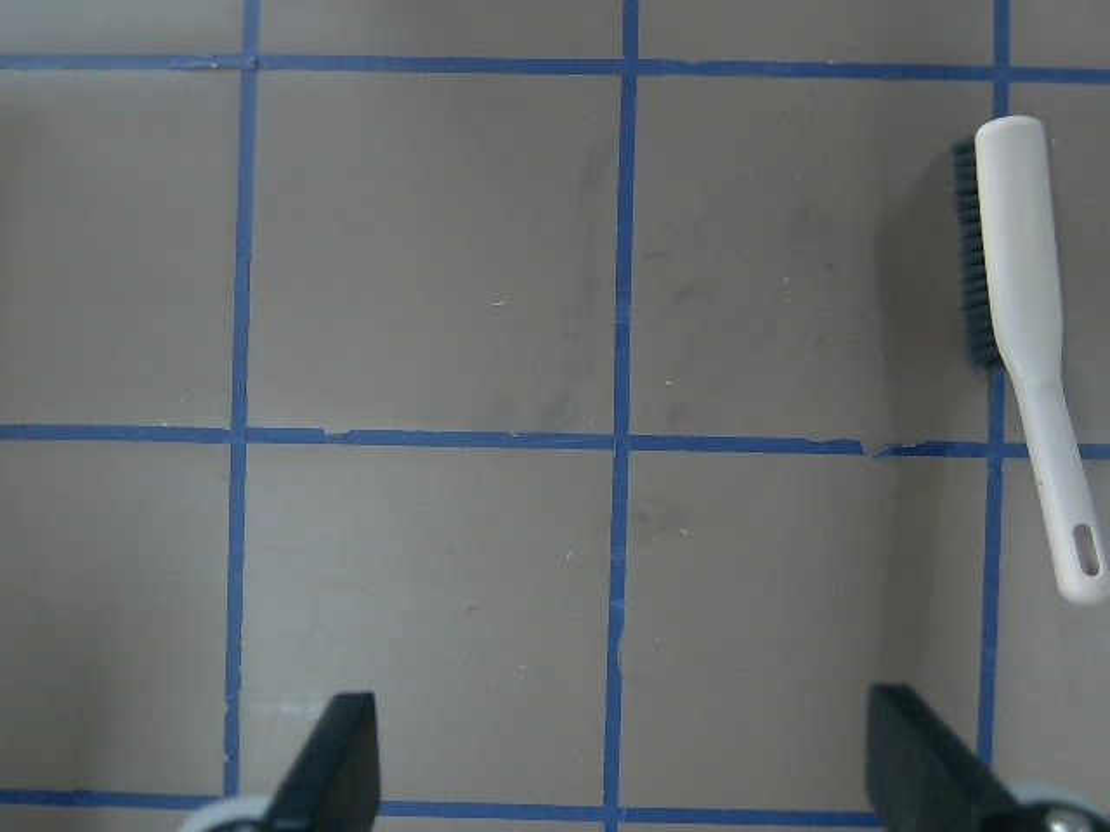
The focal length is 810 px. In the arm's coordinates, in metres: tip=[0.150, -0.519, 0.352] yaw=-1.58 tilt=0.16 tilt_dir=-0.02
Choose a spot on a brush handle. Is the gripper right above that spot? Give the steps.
Brush handle: pixel (1077, 546)
Going straight down, the gripper lands at: (583, 540)
Offset right in the image ≈ 0.262 m
Offset up in the image ≈ -0.001 m
Image right, in the arm's axes = (cos(yaw), sin(yaw)) = (cos(-1.58), sin(-1.58)) = (-0.009, -1.000)
Image up, in the arm's axes = (-sin(yaw), cos(yaw)) = (1.000, -0.009)
Move = offset right · image right + offset up · image up = 0.262 · (-0.009, -1.000) + (-0.001) · (1.000, -0.009) = (-0.003, -0.262) m
Goal = tip + move = (0.150, -0.519) + (-0.003, -0.262) = (0.147, -0.781) m
Distance to move = √((-0.003)² + (-0.262)²) = 0.262 m
Lined up (within 0.02 m)? 0.262 ≥ 0.02, so no
